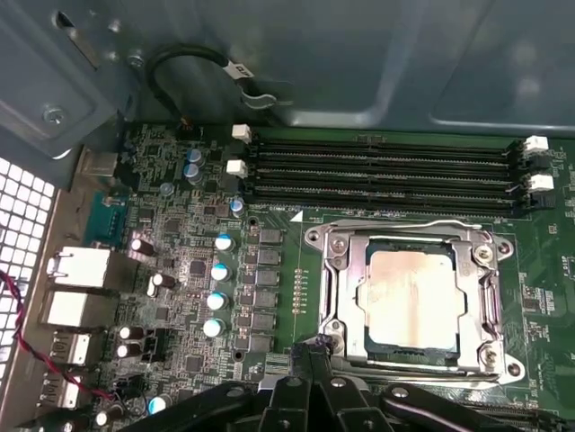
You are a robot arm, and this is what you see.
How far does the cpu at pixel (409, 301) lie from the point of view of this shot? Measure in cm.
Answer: 16.5
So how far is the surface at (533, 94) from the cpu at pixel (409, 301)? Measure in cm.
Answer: 11.2
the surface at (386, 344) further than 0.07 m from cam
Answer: yes
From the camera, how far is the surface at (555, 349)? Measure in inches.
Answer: 6.4
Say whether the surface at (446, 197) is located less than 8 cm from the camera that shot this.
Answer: no
